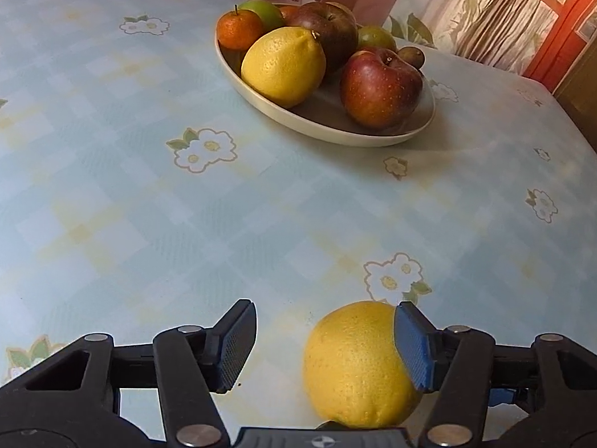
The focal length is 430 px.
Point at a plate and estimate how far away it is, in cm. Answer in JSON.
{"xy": [333, 130], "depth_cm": 27.8}
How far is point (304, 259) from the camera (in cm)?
24.1
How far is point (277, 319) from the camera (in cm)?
21.1
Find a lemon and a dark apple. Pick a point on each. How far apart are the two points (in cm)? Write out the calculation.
Lemon: at (283, 65), depth: about 26.8 cm
Dark apple: at (381, 89), depth: about 29.1 cm
Gap in the image plane: about 6.8 cm
Depth gap = 29.1 - 26.8 = 2.3 cm
Total distance = sqrt(gap in the image plane^2 + depth gap^2) = sqrt(6.8^2 + 2.3^2) = 7.2 cm
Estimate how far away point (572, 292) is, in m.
0.30
